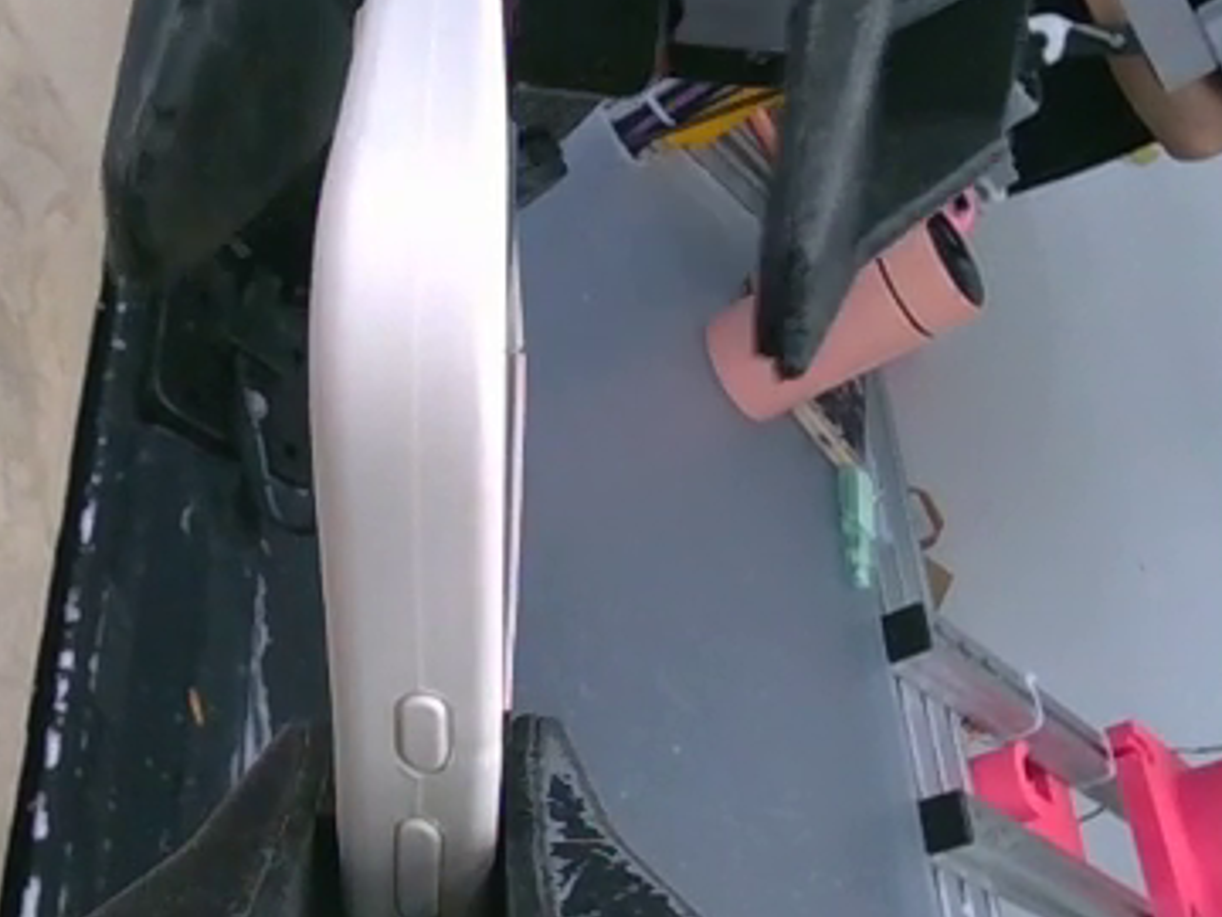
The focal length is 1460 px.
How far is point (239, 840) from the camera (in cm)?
10.5
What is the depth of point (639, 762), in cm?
58.4
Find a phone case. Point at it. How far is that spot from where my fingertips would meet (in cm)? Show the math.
Where the fingertips would meet: pixel (430, 750), depth ≈ 14.8 cm
Phone case: pixel (412, 354), depth ≈ 8.8 cm
Ahead = object depth − fingertip depth = 8.8 − 14.8 = -6.0 cm
Right of the fingertips ≈ 0.2 cm
Down from the fingertips ≈ -3.4 cm
Straight-line distance = √(ahead² + right² + down²) = √((-6.0)² + 0.2² + (-3.4)²) = 6.9 cm
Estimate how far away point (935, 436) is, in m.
2.952
